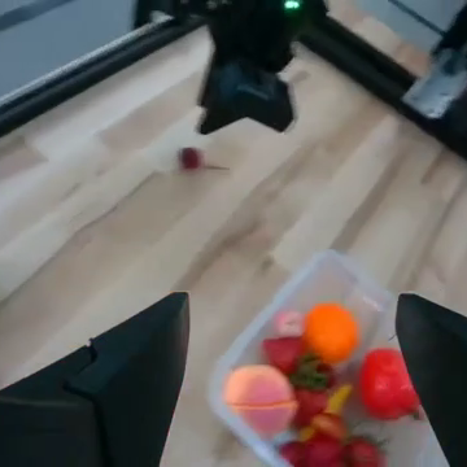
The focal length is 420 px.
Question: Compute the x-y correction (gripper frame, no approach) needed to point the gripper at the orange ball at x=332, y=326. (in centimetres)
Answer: Go 5.4 cm right and 13.8 cm down.

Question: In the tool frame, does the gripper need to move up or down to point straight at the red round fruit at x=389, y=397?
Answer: Move the gripper down.

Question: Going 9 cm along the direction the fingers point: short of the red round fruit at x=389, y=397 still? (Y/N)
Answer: Y

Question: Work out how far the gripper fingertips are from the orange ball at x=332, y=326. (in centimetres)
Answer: 26.1 cm from the fingertips.

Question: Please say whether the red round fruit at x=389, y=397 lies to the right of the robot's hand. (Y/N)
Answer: Y

